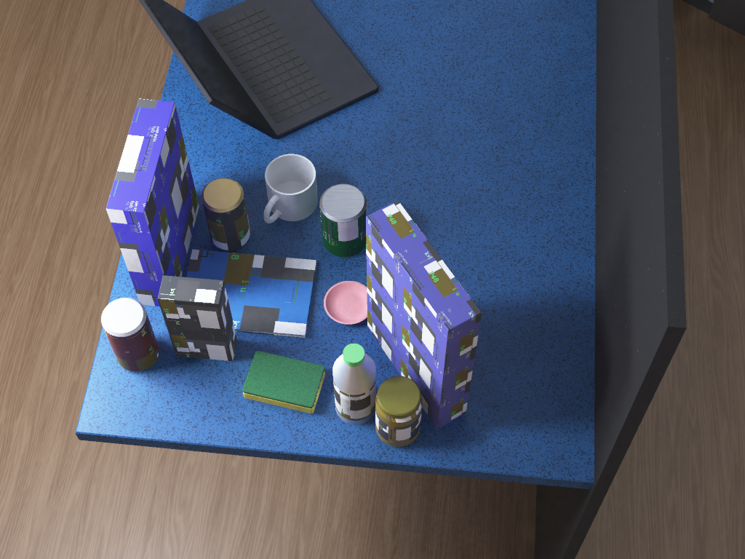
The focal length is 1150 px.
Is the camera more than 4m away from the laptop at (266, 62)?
nope

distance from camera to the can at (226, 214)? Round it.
The can at (226, 214) sits about 1.8m away.

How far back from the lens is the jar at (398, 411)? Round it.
The depth is 1.6m.

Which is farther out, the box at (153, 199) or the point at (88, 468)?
The point at (88, 468), it's more distant.

